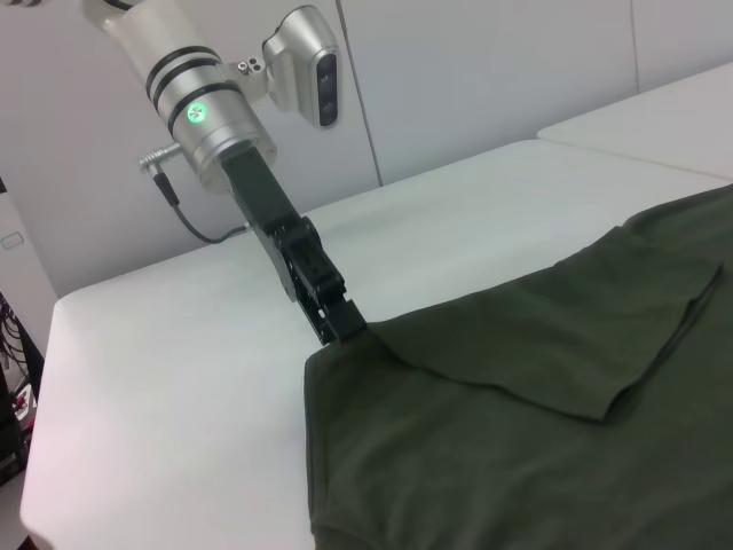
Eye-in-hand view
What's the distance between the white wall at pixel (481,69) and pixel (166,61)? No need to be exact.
~481 mm
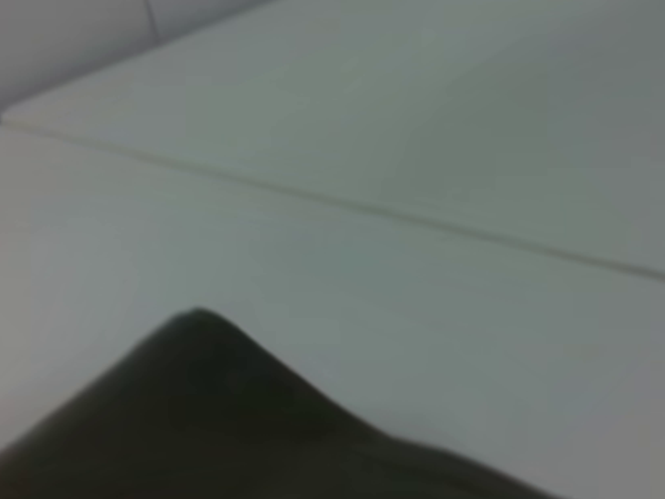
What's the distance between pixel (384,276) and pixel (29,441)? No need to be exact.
~165 mm
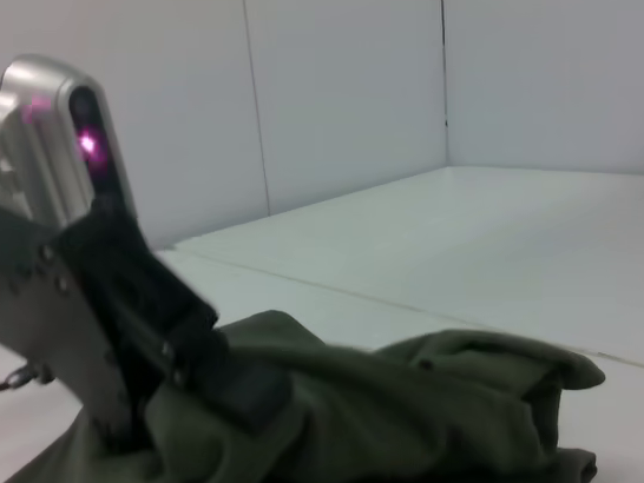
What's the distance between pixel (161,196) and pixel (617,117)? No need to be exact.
~676 mm
